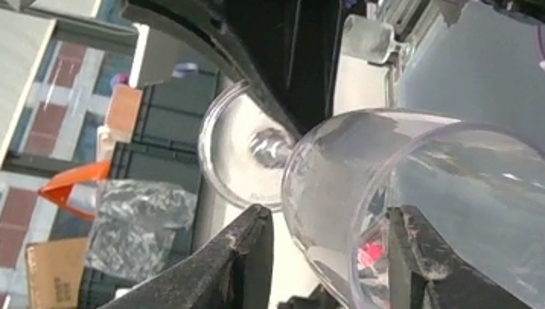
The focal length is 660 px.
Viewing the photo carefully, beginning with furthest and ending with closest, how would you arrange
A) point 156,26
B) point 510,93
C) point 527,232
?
point 510,93 > point 156,26 > point 527,232

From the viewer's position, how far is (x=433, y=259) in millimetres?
102

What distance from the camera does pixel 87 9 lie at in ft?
10.68

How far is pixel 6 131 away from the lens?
2.90m

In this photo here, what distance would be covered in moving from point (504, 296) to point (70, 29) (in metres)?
3.38

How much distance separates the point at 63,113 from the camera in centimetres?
305.8

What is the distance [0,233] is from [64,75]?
798mm

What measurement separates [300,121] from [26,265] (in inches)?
91.88

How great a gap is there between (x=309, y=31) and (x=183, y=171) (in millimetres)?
2309

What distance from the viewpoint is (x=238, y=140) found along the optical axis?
0.35 meters

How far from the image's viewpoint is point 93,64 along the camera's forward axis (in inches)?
126.51

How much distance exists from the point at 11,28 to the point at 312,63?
3110 mm

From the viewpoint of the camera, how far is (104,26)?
323.9cm

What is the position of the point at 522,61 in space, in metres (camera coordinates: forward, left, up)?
(0.708, -0.281, 0.104)

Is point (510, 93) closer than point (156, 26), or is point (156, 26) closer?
point (156, 26)

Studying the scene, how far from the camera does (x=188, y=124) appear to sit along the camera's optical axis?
2714 millimetres

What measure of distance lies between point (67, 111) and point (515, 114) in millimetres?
2632

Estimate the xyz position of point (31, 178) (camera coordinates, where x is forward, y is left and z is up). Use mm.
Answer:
(2868, 976, -98)

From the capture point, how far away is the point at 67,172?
8.749 ft

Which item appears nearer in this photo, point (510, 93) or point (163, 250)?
point (510, 93)

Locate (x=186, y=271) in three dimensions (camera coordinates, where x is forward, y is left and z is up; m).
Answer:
(0.103, 0.013, -0.018)

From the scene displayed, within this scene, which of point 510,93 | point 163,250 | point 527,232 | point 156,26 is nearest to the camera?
point 527,232
